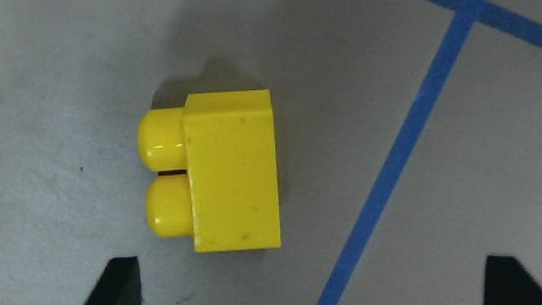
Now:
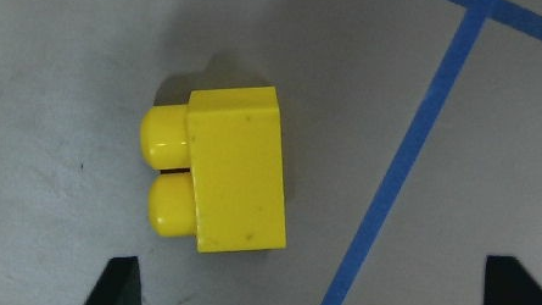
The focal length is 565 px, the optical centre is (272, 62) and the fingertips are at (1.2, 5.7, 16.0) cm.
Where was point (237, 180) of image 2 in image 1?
[232, 178]
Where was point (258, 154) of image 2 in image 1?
[252, 153]
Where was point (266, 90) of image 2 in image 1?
[260, 93]
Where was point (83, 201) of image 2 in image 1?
[83, 203]
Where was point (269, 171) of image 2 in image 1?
[262, 169]
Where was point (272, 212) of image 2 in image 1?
[267, 213]
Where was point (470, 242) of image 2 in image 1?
[465, 241]
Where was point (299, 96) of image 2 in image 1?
[292, 99]
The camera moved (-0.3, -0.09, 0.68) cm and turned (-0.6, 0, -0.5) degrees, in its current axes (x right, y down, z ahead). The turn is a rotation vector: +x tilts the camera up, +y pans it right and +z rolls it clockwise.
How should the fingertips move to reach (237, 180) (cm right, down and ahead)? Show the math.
Same point in image 1: (232, 178)
Lens distortion: small
With the camera's turn undone = (232, 178) rotated by (0.6, 0, 0.5) degrees = (231, 171)
Shift in y = 171 - 180 = -9 px, too small to triangulate
Depth by eye ~ 23.0 cm
Right of the camera = (x - centre x) * depth / focal length = (237 - 272) * 23.0 / 565 = -1.4 cm
Down from the camera = (y - centre y) * depth / focal length = (180 - 62) * 23.0 / 565 = 4.8 cm
From the fingertips = (right, down, depth) - fingertips = (-1.4, 4.8, 23.0) - (1.2, 5.7, 16.0) = (-2.6, -0.9, 7.0) cm
If I closed now, would that point be between the fingertips? no
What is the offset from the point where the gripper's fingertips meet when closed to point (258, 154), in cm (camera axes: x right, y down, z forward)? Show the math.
Same point in image 1: (252, 153)
Lens distortion: small
With the camera's turn undone = (252, 153) rotated by (0.6, 0, 0.5) degrees = (251, 147)
Shift in x = 251 - 258 = -7 px, too small to triangulate
Depth by eye ~ 22.7 cm
Right of the camera = (x - centre x) * depth / focal length = (258 - 272) * 22.7 / 565 = -0.6 cm
Down from the camera = (y - centre y) * depth / focal length = (154 - 62) * 22.7 / 565 = 3.7 cm
From the fingertips = (right, down, depth) - fingertips = (-0.6, 3.7, 22.7) - (1.2, 5.7, 16.0) = (-1.8, -2.0, 6.7) cm
If I closed now, would that point be between the fingertips? no
